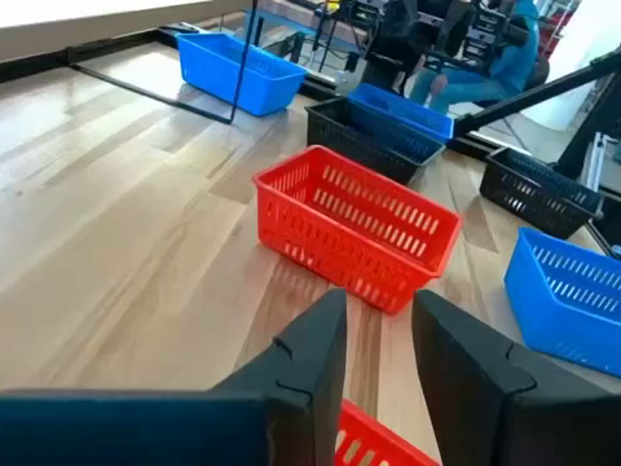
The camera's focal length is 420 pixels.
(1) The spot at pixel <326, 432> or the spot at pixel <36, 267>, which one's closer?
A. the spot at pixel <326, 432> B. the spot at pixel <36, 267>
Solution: A.
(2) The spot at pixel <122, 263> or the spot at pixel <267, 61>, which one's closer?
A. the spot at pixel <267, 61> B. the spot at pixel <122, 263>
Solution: B.
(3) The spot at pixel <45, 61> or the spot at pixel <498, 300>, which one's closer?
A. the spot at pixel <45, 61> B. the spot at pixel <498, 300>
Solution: B.
